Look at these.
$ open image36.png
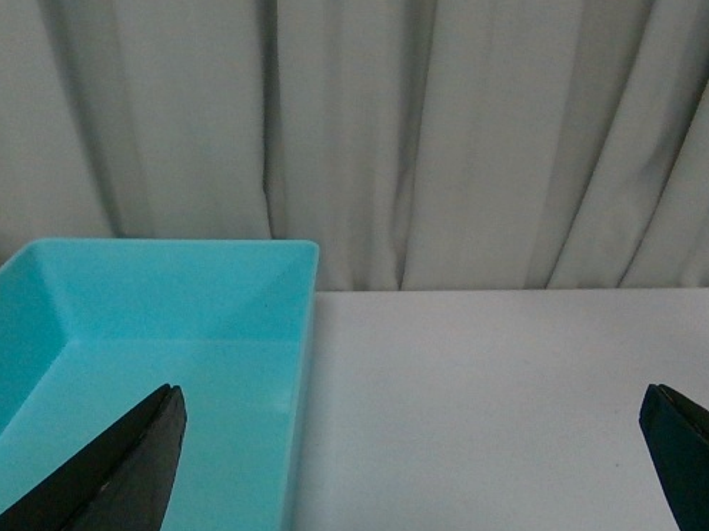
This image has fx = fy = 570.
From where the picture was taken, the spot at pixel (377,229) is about fifty-five centimetres away.
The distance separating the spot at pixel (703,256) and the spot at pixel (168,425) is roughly sixty-two centimetres.
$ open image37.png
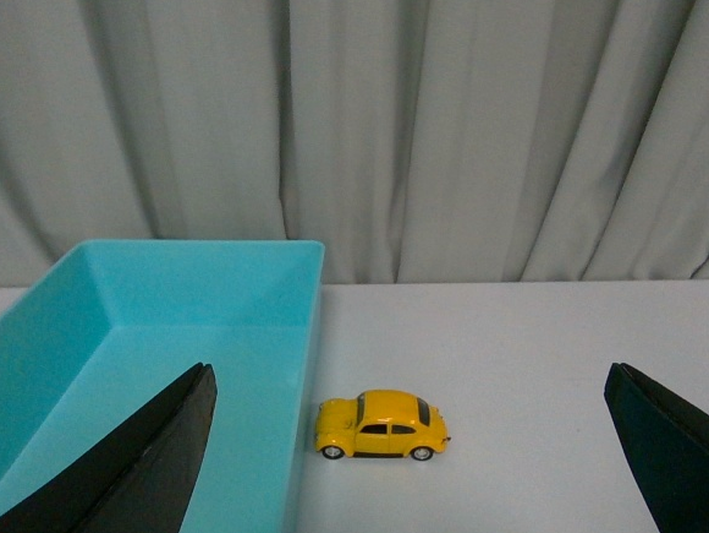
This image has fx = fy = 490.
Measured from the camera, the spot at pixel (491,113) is forty-seven centimetres away.
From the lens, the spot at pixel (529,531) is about thirty-four centimetres away.
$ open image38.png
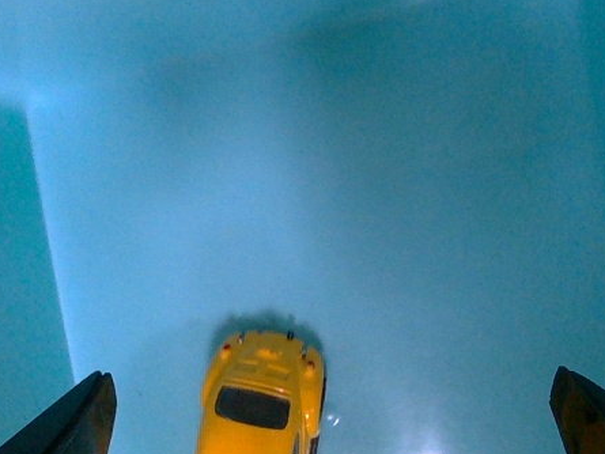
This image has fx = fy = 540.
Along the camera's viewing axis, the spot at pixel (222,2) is eighteen centimetres out.
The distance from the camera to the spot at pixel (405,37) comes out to twenty-one centimetres.
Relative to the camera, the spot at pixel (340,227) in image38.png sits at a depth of twenty-two centimetres.
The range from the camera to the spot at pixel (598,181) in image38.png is twenty centimetres.
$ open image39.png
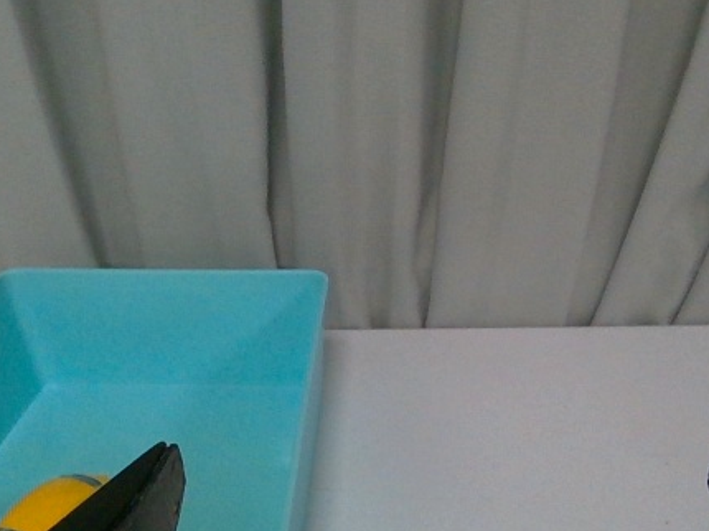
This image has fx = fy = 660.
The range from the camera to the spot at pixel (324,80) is forty-seven centimetres.
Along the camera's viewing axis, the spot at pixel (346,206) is fifty-three centimetres out.
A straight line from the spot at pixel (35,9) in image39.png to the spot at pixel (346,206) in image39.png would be twenty-five centimetres long.
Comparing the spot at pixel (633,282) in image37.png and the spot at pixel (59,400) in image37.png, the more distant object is the spot at pixel (633,282) in image37.png.
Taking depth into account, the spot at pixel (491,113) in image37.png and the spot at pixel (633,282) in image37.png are thirty-one centimetres apart.
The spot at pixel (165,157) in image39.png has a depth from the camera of fifty centimetres.
